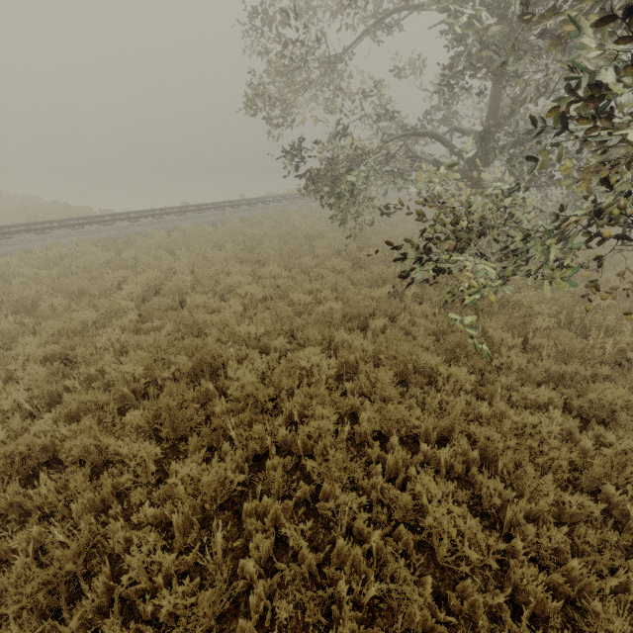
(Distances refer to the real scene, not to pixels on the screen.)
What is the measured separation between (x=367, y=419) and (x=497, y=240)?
445 cm

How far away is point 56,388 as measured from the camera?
5.29m

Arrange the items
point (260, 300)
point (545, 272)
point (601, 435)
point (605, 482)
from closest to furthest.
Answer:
point (605, 482)
point (601, 435)
point (260, 300)
point (545, 272)

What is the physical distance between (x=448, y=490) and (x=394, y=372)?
7.86 ft

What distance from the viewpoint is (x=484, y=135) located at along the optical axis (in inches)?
352

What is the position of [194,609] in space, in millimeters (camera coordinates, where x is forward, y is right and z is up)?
(2781, -1073, -2577)

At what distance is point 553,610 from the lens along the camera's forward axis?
259 centimetres

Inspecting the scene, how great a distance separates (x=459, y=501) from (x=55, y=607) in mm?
4205

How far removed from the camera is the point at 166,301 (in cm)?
816

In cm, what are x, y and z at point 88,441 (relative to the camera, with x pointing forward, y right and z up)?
(390, -281, -154)

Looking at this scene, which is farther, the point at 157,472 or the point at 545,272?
the point at 545,272

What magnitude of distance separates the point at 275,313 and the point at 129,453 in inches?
155

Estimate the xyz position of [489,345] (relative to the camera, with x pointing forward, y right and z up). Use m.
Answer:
(6.88, 3.75, -0.63)

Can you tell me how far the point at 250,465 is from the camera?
4.23 meters

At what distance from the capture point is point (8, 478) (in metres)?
3.77

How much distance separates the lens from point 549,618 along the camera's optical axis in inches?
112

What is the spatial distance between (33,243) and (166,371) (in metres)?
11.7

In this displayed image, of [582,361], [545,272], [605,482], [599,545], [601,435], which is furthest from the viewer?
[545,272]

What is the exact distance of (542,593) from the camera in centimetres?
273

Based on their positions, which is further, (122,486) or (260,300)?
(260,300)

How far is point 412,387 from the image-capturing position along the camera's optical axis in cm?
554

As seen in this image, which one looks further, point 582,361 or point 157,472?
point 582,361

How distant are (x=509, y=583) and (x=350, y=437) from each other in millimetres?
2261
